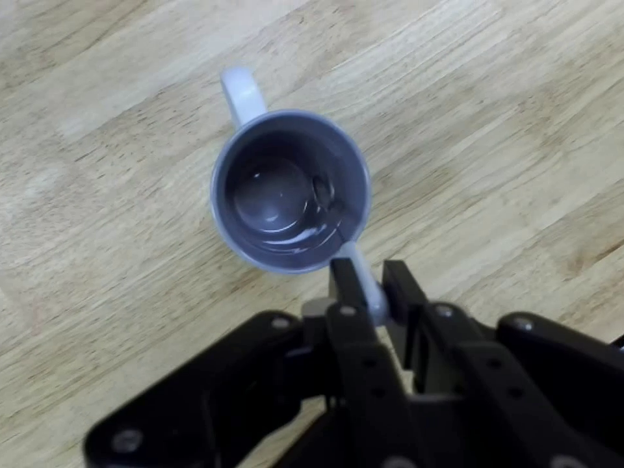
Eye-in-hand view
Report the depth value at point column 86, row 198. (in meters) Return JSON.
Answer: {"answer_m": 0.35}
Compare the depth of point column 602, row 316 and point column 51, row 127; which is closer to the camera? Return JSON.
Answer: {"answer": "point column 51, row 127"}
Based on this photo, what's the distance between point column 379, row 18 and point column 103, row 415 in meters? Return JSON.
Answer: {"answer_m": 0.38}
Estimate the distance that separates point column 602, row 316 and point column 51, row 127. (in meters) Return JSON.
Answer: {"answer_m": 0.48}
What distance separates point column 103, row 415 from the camera in meters? Return JSON.
Answer: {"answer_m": 0.36}
Report the depth value at point column 379, row 18. (in meters) Return JSON.
Answer: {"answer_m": 0.37}
